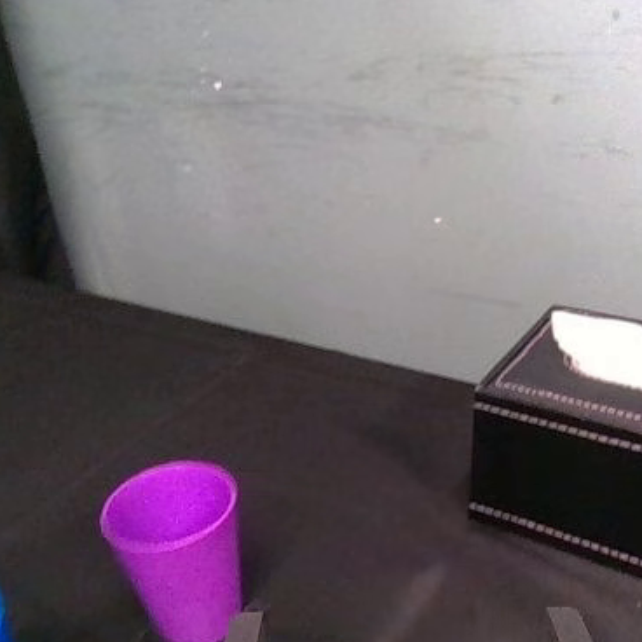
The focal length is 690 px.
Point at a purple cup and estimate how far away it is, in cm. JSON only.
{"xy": [170, 520], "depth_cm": 37.0}
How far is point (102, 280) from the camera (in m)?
1.228
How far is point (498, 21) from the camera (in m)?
0.666
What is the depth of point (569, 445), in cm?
36.4
